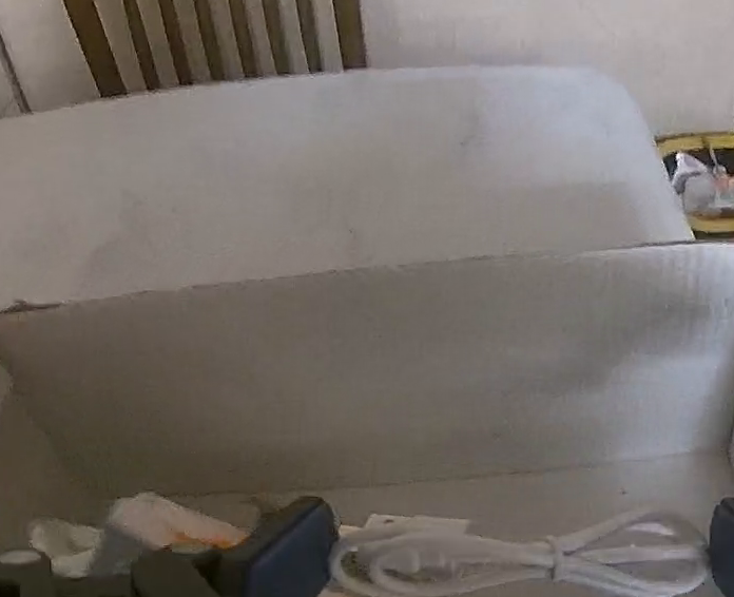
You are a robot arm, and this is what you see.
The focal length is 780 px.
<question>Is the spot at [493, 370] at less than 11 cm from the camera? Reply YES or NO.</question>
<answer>NO</answer>
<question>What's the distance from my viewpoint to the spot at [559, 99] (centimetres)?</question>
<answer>49.9 cm</answer>
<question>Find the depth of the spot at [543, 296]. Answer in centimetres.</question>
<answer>24.5 cm</answer>
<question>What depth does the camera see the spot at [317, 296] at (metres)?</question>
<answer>0.250 m</answer>
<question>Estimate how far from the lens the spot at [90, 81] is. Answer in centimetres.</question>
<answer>133.8 cm</answer>
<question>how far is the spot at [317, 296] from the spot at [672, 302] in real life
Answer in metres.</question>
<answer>0.115 m</answer>
